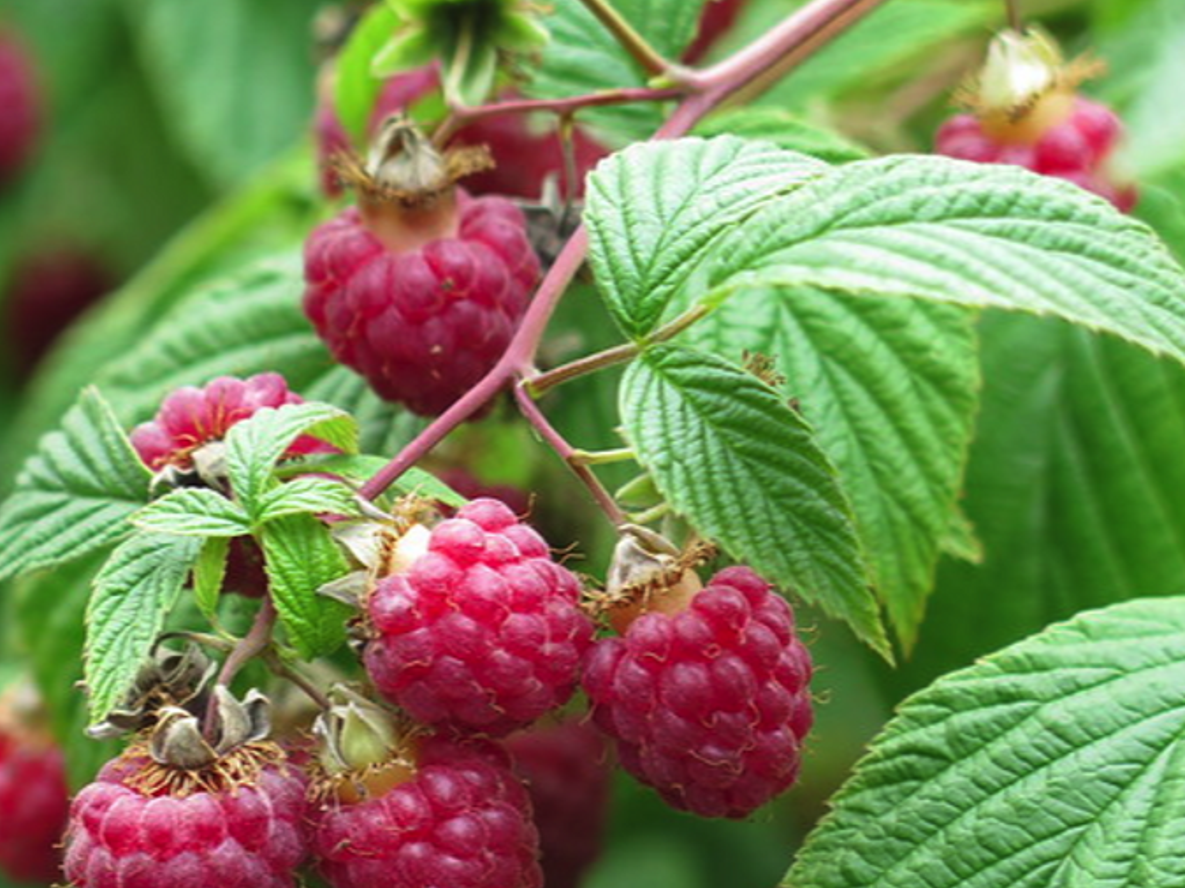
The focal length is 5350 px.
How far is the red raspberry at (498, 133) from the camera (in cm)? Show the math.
Opposite edges: (316, 146), (609, 151)
Physical size ~ 2.6 cm
Size in pixels = sqrt((609 - 316)**2 + (151 - 146)**2) = 293 px
Depth = focal length * physical size / size in pixels = 5350 * 2.6 / 293 = 47.5 cm
